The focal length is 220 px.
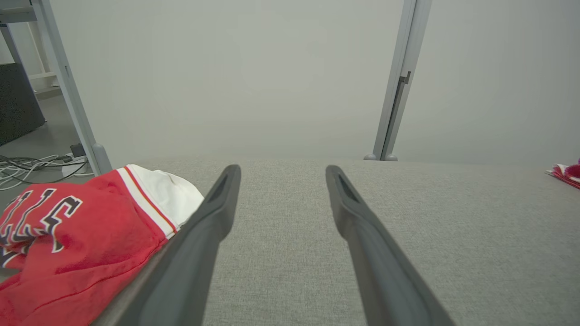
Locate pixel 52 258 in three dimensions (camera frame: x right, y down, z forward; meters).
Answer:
(-0.193, 0.082, 0.169)

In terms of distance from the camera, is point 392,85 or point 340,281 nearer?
point 340,281

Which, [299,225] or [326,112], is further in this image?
[326,112]

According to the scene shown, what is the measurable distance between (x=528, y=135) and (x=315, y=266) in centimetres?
87.7

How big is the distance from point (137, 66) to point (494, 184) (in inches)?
34.84

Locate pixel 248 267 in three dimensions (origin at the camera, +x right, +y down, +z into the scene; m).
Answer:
(-0.041, 0.108, 0.217)

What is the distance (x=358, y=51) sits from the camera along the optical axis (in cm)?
59.4

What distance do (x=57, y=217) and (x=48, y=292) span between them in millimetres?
70

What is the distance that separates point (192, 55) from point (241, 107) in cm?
19.5

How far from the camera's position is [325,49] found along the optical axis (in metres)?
0.595

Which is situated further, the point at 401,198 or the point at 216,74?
the point at 216,74

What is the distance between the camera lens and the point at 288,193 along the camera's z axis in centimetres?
32.2

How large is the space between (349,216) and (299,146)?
25.94 inches

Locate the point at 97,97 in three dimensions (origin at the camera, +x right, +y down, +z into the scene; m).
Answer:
(-0.620, -0.195, 0.694)

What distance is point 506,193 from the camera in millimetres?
327

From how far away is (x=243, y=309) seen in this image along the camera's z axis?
0.183 m

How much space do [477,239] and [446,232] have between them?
0.033m

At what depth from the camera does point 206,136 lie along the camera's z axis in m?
0.736

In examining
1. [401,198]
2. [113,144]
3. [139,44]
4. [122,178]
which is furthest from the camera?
[113,144]

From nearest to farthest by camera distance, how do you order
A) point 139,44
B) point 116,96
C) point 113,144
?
point 139,44 < point 116,96 < point 113,144

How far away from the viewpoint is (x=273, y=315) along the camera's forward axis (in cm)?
18.0

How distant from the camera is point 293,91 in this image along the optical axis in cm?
65.1

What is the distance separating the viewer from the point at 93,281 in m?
0.165
